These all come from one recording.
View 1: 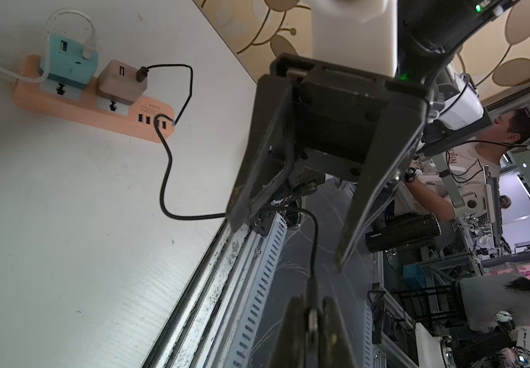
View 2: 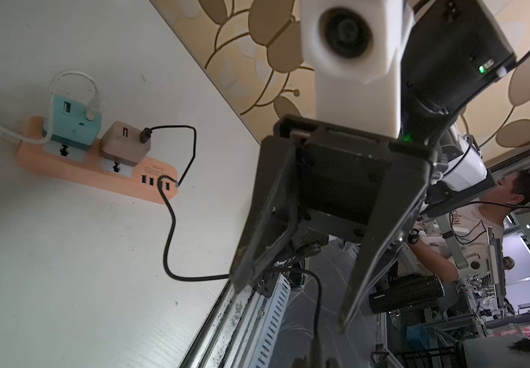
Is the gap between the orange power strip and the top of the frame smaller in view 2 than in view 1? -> No
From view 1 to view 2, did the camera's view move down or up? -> Up
